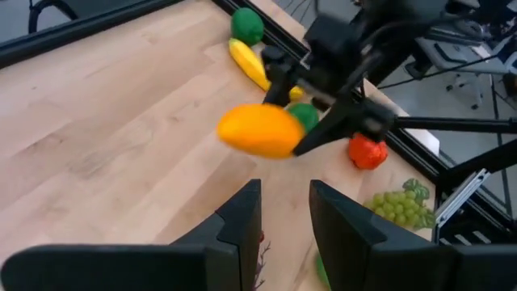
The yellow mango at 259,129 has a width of 5 centimeters.
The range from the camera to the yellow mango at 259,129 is 26 centimeters.
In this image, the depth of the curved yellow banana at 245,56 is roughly 52 centimeters.
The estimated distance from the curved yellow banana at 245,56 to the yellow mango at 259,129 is 30 centimeters.
